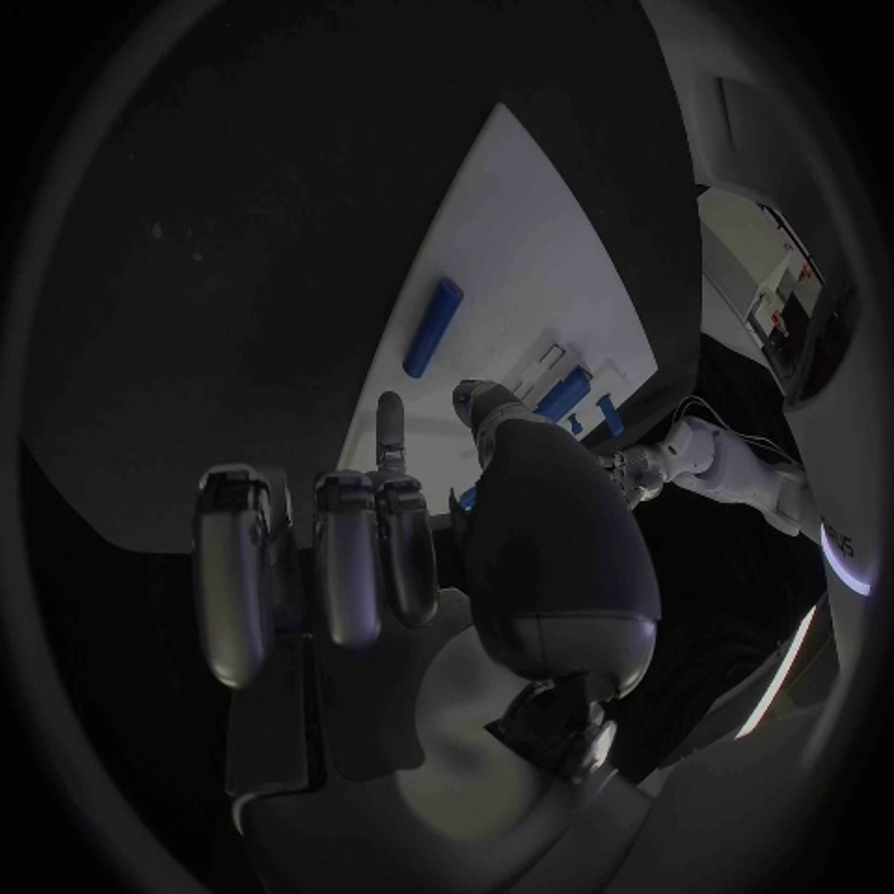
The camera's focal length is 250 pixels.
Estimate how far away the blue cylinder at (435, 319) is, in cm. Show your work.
True span ≈ 5.1 cm
Edge pixels: (408, 375), (454, 283)
Span in the image = sqrt((454 - 408)^2 + (375 - 283)^2) = 103 px
Depth = focal length * true span / span in the image = 250 * 5.1 / 103 = 12.4 cm
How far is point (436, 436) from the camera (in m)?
0.232
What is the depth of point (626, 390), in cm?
29.2
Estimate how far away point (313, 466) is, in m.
0.213
